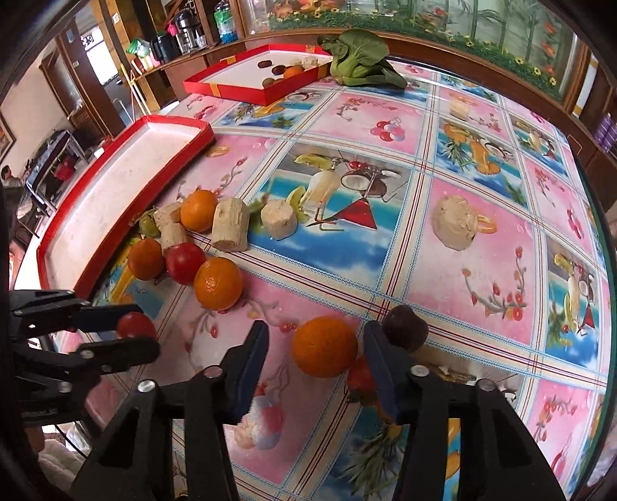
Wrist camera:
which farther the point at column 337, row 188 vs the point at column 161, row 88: The point at column 161, row 88.
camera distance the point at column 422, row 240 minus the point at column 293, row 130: -0.073 metres.
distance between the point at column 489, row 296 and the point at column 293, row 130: 0.260 metres.
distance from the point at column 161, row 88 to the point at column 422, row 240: 2.299 metres.
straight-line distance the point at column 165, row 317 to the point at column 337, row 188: 0.180 metres.
